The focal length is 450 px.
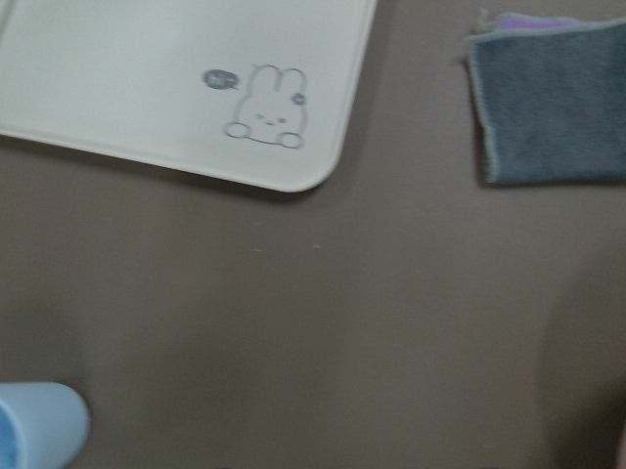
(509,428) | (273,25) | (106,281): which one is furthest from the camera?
(273,25)

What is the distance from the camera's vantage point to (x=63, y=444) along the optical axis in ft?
0.88

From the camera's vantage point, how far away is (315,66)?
34.7 centimetres

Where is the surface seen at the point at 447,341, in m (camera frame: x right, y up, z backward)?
(0.091, -0.074, -0.309)

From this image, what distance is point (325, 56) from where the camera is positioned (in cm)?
34.8

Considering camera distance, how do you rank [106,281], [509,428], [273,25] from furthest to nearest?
1. [273,25]
2. [106,281]
3. [509,428]

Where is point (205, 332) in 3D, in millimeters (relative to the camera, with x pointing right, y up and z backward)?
(-76, -70, -317)

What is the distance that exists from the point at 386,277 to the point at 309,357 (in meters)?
0.08

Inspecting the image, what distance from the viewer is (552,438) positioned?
29.5 cm

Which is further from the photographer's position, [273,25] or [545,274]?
[273,25]

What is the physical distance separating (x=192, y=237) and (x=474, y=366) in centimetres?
21.7

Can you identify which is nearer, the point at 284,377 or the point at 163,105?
the point at 284,377

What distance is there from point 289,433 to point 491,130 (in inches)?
9.94

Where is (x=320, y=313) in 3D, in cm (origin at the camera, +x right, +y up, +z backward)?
(0.4, -5.6, -31.6)

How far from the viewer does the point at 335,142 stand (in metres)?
0.33

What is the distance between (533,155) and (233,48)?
23.8cm

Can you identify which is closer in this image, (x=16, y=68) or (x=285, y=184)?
(x=285, y=184)

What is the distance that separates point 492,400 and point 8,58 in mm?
448

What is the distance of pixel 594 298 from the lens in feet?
1.02

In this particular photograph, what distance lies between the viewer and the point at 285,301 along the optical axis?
319mm

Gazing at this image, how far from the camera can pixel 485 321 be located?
310 millimetres

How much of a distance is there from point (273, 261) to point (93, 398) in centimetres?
15.6

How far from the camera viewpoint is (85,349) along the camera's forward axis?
0.32 m
